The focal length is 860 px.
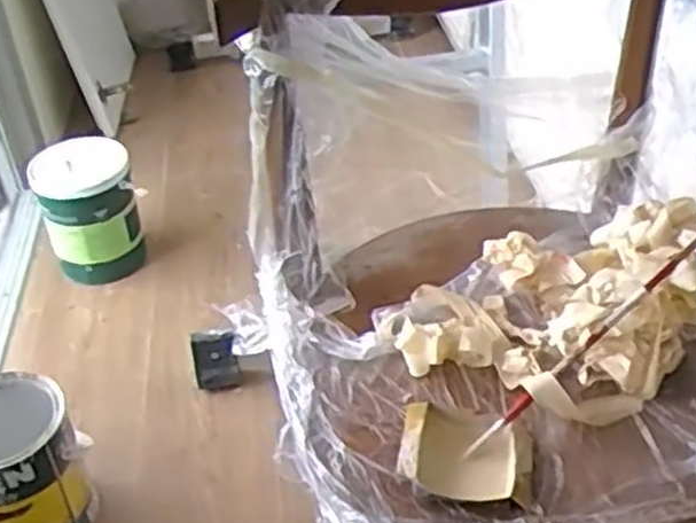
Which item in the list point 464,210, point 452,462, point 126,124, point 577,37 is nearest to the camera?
point 452,462

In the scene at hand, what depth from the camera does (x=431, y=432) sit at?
702 mm

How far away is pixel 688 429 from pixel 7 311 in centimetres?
127.0

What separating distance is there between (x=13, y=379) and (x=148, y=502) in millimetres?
267

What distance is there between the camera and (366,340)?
30.96 inches

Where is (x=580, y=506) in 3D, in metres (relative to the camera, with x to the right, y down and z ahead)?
(0.180, 0.189, 0.665)

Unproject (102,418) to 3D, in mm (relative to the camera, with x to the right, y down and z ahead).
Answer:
(-394, 251, 1371)

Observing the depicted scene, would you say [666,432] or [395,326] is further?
[395,326]

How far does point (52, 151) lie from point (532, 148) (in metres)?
0.887

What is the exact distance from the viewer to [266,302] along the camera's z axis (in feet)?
2.777

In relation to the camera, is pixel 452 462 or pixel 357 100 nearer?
pixel 452 462

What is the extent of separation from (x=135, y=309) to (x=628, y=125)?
92.1cm

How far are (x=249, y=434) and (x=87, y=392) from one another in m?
0.311

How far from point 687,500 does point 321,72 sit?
1.503 ft

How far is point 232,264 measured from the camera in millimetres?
1671

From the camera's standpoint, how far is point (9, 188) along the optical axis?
182.1 centimetres

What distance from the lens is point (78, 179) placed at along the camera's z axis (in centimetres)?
151.0

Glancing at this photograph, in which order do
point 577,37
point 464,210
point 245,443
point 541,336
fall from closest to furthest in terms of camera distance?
point 541,336 → point 464,210 → point 245,443 → point 577,37

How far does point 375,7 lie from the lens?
0.757 metres

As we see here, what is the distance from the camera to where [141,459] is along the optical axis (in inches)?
50.78

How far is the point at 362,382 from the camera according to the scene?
0.779 metres

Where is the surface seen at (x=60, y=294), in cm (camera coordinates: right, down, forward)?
(-53.4, 6.1, 158.4)

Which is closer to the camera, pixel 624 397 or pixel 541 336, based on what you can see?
pixel 624 397
